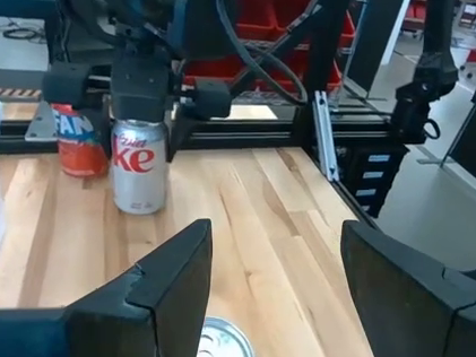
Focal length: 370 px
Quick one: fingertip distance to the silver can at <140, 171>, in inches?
The fingertips are 13.2 in from the silver can at <140, 171>.
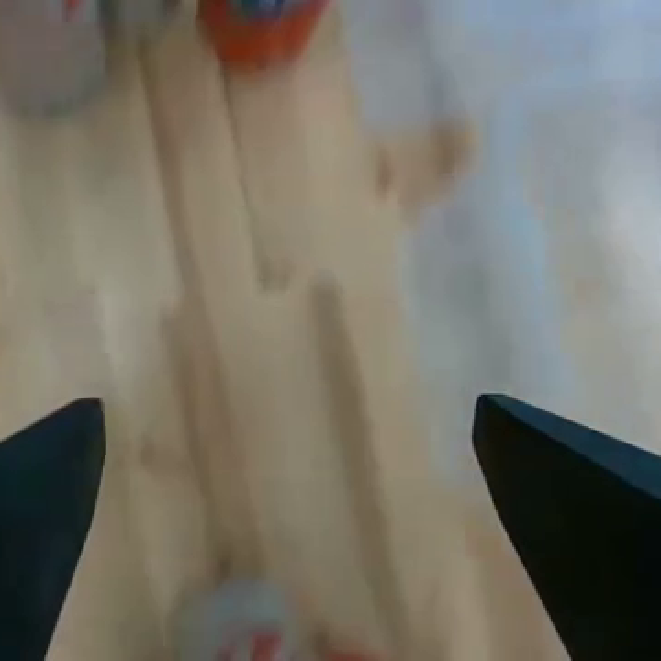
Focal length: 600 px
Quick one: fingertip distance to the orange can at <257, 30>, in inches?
The fingertips are 9.5 in from the orange can at <257, 30>.
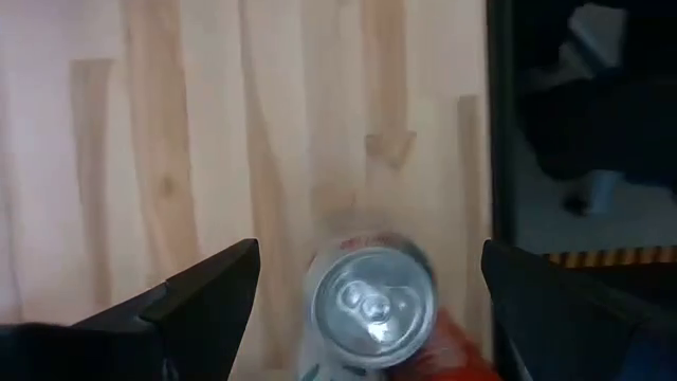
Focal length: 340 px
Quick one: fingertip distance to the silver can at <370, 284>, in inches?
The fingertips are 1.9 in from the silver can at <370, 284>.
